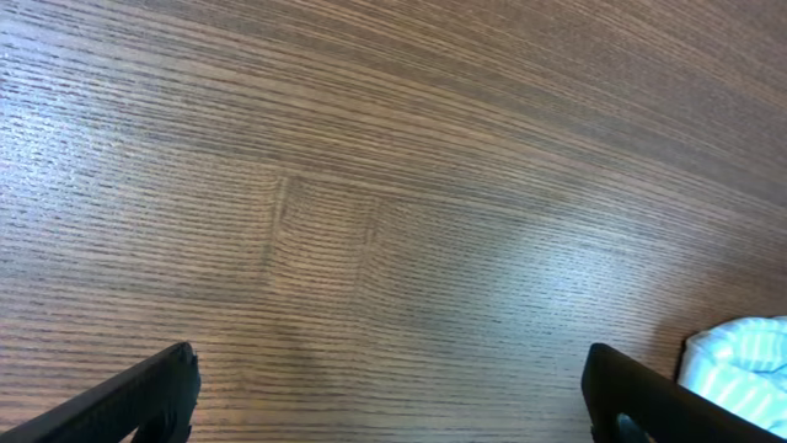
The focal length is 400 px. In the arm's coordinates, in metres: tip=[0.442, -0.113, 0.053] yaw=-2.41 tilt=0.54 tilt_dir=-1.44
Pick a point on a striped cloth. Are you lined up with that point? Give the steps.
Striped cloth: at (733, 368)
Spot straight below the gripper: (339, 305)
Gap right in the picture: about 0.218 m
Gap up in the picture: about -0.048 m
Picture right, in the arm's axes = (cos(yaw), sin(yaw)) = (cos(-2.41), sin(-2.41)) = (-0.744, -0.668)
Picture up, in the arm's axes = (-sin(yaw), cos(yaw)) = (0.668, -0.744)
Move = gap right * picture right + gap up * picture up = 0.218 * (-0.744, -0.668) + (-0.048) * (0.668, -0.744) = (-0.194, -0.110) m
New position = tip + move = (0.442, -0.113) + (-0.194, -0.110) = (0.248, -0.223) m
Length of the move = sqrt((-0.194)^2 + (-0.110)^2) = 0.223 m
Lined up (within 0.02 m)? 0.223 >= 0.02, so no
